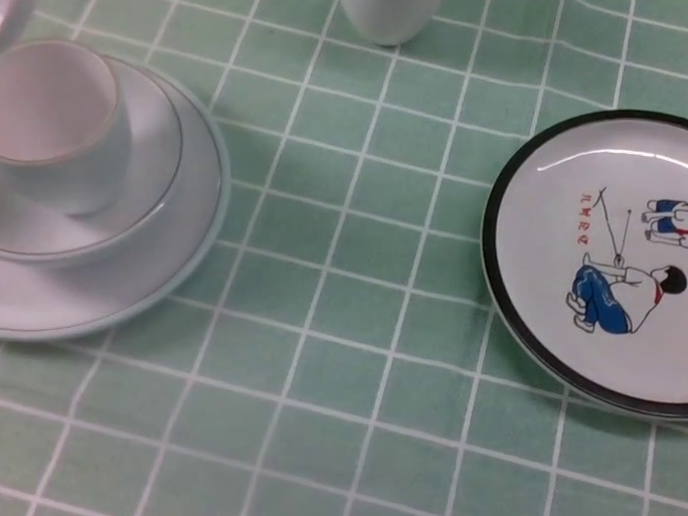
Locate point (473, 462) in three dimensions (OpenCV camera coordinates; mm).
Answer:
(65, 104, 459)

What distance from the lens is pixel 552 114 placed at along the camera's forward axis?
56.1 cm

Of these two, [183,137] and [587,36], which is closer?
[183,137]

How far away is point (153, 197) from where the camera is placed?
19.56 inches

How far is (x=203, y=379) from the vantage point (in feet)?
1.571

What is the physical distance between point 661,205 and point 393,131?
0.545ft

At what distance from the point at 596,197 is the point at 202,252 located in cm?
22.7

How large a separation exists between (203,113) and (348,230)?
108 mm

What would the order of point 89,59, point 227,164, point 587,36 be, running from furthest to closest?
point 587,36 > point 227,164 > point 89,59

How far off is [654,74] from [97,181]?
34.9cm

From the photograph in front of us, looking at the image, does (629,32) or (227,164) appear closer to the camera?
(227,164)

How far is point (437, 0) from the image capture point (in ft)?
1.781

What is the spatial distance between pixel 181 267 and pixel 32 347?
3.28 inches

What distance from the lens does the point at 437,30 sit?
590 mm

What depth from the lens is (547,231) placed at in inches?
20.24

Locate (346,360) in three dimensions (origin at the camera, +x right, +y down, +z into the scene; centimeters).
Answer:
(0.1, 5.4, 48.4)

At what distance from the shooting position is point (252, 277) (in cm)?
50.7

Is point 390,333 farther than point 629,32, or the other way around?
point 629,32

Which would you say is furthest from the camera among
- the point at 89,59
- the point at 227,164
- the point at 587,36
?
the point at 587,36

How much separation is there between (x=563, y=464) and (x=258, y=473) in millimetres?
154

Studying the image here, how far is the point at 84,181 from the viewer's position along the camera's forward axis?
471mm

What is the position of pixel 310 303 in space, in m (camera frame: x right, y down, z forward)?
(-0.018, 0.025, 0.500)

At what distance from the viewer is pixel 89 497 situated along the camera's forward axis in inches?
17.79
